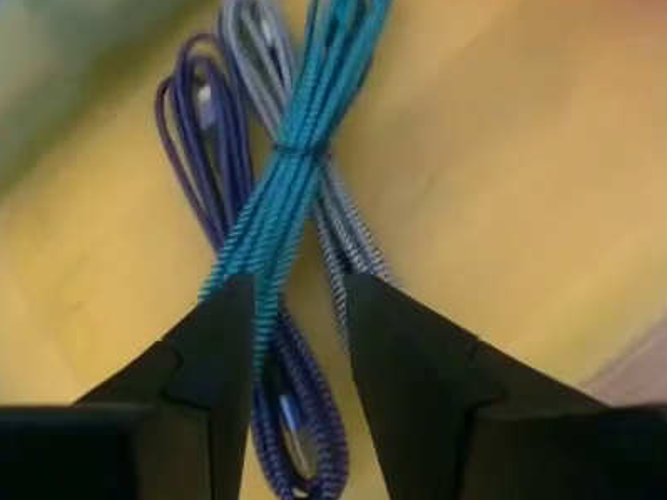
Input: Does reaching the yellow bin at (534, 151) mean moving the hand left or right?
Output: right
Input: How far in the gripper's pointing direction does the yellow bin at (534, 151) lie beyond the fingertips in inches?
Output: 2.8
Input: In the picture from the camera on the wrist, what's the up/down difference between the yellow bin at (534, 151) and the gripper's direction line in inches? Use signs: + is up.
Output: +0.5
